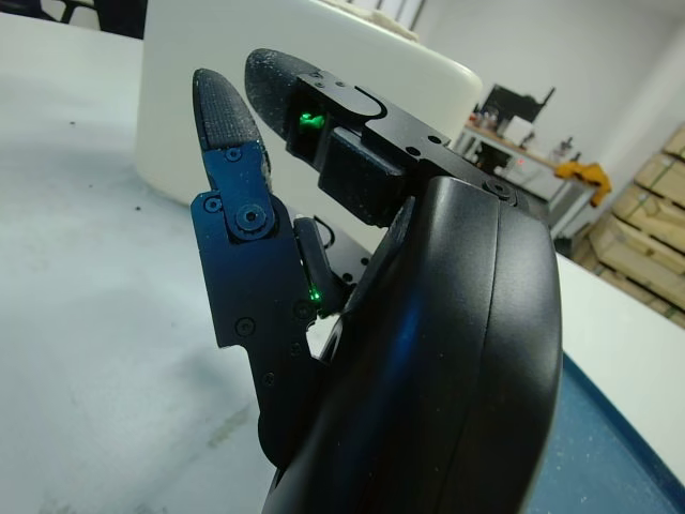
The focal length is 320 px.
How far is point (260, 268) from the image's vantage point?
7.6 cm

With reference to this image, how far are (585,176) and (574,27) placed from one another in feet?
4.589

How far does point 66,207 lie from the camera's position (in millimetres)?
208

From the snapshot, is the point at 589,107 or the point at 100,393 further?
the point at 589,107

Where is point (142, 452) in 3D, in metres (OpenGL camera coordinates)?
(-0.070, -0.075, -0.118)

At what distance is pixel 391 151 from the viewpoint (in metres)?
0.088

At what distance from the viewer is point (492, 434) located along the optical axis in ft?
0.158

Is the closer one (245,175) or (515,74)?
(245,175)

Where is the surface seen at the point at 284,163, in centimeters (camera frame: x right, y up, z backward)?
(-3.2, 5.9, -21.6)

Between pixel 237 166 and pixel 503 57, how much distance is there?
12.843 feet

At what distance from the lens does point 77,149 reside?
26.8 centimetres

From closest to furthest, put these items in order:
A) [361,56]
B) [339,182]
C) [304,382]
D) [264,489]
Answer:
[304,382], [339,182], [264,489], [361,56]

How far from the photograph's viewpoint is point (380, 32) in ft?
0.606

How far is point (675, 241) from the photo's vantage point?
80.74 inches

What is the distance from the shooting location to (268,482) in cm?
12.7

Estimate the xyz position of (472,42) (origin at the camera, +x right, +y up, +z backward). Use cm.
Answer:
(142.7, 211.0, -322.4)

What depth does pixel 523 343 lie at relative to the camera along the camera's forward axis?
54 mm

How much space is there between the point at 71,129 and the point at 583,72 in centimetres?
371.3

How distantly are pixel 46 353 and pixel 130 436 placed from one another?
0.052m

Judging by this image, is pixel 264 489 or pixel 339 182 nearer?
pixel 339 182

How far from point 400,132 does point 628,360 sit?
0.410 meters

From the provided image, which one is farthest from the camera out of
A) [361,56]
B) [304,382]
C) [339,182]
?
[361,56]

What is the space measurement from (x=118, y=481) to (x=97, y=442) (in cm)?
1.6
